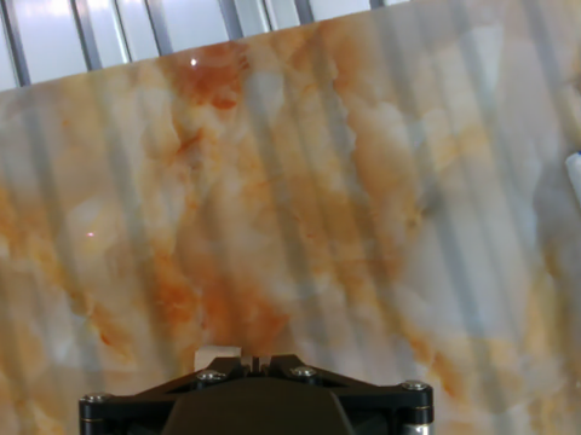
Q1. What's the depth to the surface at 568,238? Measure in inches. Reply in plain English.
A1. It's about 11.9 in away.

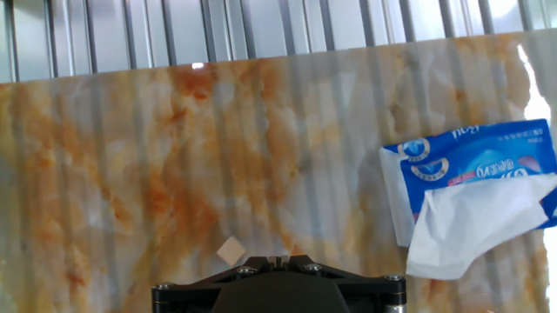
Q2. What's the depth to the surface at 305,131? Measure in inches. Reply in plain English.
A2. It's about 15.4 in away.

